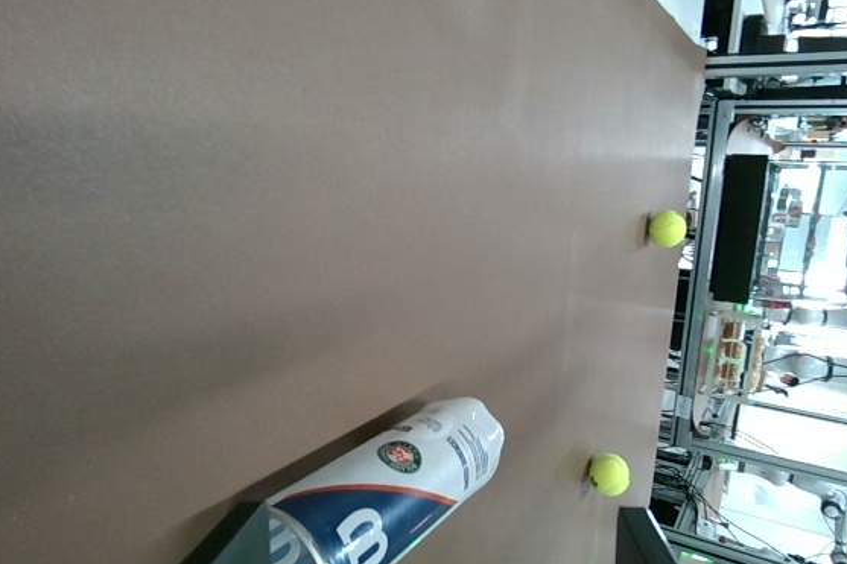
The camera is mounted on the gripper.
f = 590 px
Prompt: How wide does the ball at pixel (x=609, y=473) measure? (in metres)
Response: About 0.066 m

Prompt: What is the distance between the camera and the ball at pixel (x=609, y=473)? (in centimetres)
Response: About 94.9 cm

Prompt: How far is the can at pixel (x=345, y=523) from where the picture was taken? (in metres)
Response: About 0.326 m

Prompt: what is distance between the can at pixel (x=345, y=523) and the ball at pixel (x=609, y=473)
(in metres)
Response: About 0.697 m

